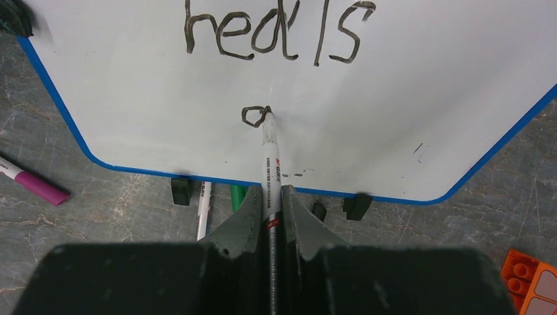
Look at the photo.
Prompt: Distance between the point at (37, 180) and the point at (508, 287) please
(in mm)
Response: My estimate is 450 mm.

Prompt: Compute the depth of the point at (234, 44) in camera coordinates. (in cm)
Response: 14.5 cm, roughly.

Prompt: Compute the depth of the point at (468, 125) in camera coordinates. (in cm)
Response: The point at (468, 125) sits about 17.9 cm away.

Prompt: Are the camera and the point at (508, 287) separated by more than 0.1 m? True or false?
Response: true

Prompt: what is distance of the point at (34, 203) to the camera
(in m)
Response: The camera is 0.248 m from the point at (34, 203).

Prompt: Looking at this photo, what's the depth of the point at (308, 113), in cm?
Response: The point at (308, 113) sits about 17.9 cm away.

